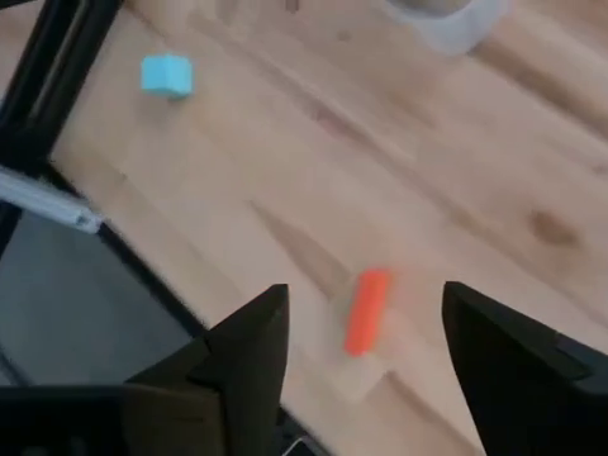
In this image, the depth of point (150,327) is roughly 18.4 in.
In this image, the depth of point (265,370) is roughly 3.1 in.
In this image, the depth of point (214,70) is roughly 15.1 in.
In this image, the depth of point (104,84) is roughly 17.5 in.
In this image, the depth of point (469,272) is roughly 11.5 in.
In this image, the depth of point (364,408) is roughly 13.0 in.
